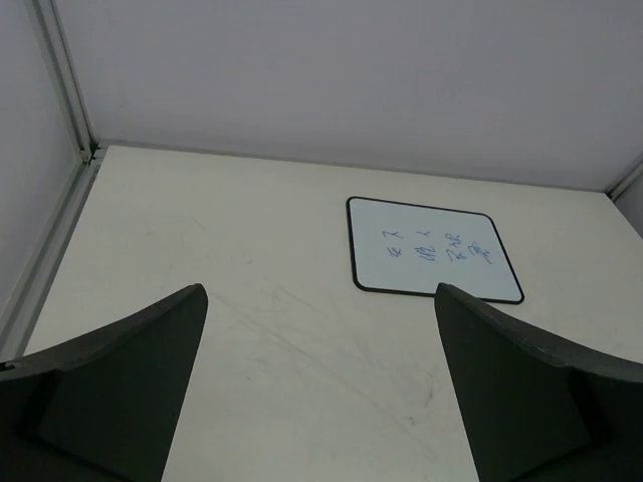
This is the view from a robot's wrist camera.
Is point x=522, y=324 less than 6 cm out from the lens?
No
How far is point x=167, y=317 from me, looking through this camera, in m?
0.113 m
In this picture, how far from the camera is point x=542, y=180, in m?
0.924 m
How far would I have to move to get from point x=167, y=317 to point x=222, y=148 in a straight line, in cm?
71.3 cm
